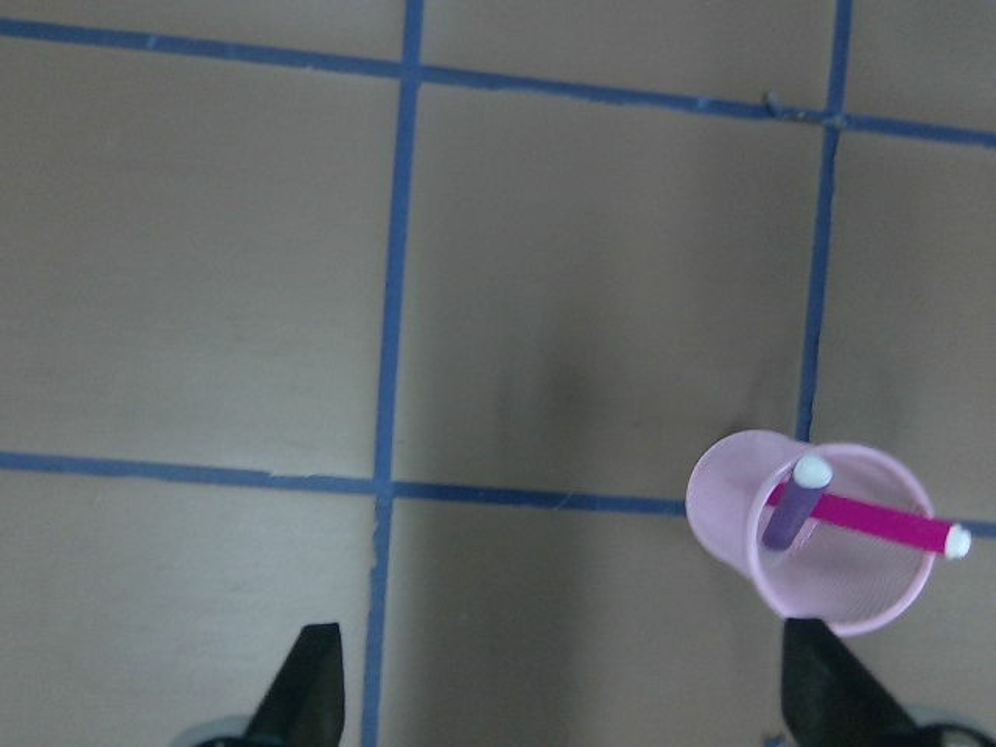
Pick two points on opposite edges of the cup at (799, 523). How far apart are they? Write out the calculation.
True span ≈ 12.4 cm
Edge pixels: (688, 487), (931, 566)
Span in pixels = √((931 - 688)² + (566 - 487)²) = 256 px
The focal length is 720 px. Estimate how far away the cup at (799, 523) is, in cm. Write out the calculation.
Distance from the camera = focal length · true span / span in pixels = 720 · 12.4 / 256 = 34.9 cm
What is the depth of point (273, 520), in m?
0.41
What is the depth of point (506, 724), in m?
0.42
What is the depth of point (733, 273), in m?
0.42
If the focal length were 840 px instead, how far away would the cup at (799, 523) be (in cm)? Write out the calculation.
Distance from the camera = focal length · true span / span in pixels = 840 · 12.4 / 256 = 40.7 cm
